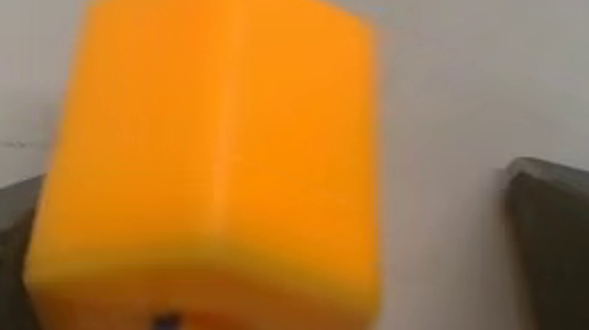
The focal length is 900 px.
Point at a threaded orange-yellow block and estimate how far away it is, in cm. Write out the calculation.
Pixel: (210, 178)
Edges: (51, 170), (376, 170)
Size in the image = 376 − 51 = 325 px
True size ≈ 2.8 cm
Depth = focal length × true size ÷ size in the image = 900 × 2.8 ÷ 325 = 7.8 cm
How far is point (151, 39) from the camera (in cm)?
7.9
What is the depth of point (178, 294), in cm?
7.2
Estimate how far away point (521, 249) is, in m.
0.09
